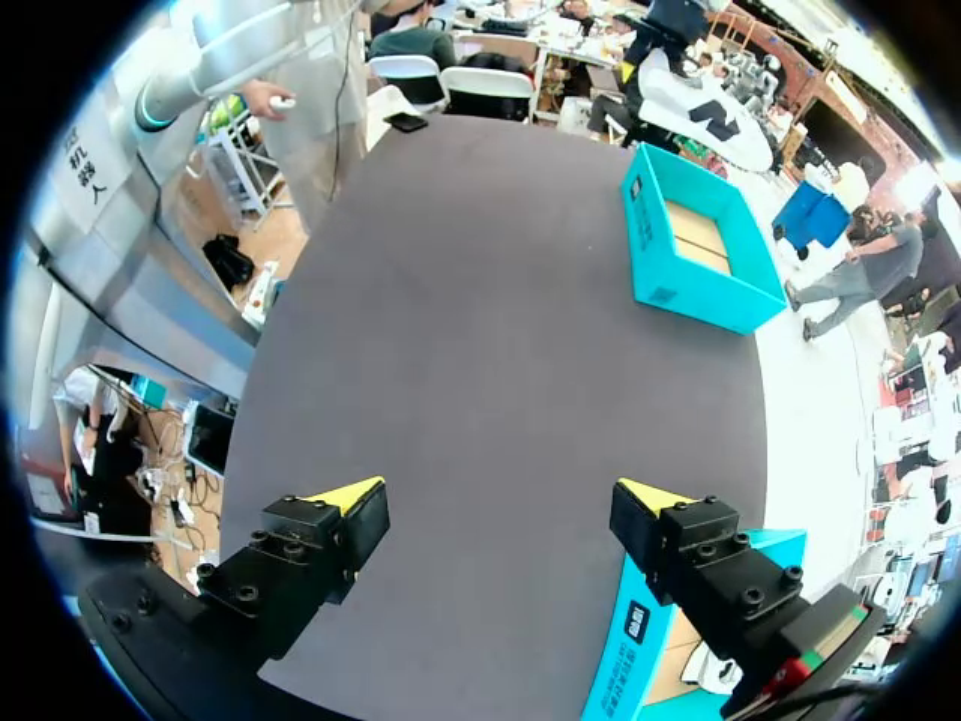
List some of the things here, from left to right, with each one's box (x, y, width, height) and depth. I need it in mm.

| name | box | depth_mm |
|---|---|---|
| black smartphone | [384, 113, 44, 21] | 671 |
| blue plastic bin | [622, 144, 165, 191] | 446 |

